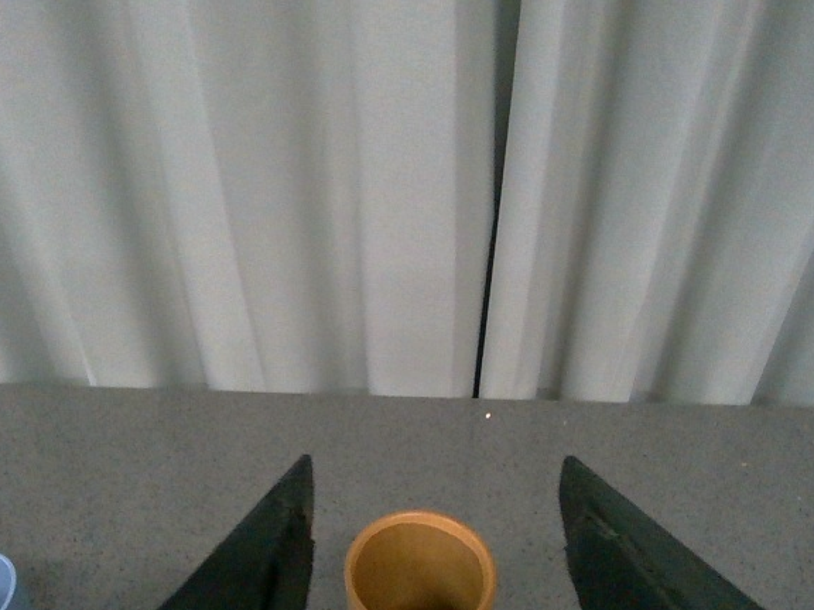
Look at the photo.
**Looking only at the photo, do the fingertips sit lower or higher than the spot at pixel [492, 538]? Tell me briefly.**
The fingertips are higher in the photo.

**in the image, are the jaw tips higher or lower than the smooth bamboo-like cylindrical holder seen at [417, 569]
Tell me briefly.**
The jaw tips are higher in the image.

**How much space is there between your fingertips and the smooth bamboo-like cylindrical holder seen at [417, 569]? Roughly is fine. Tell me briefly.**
Estimated at 27 cm.

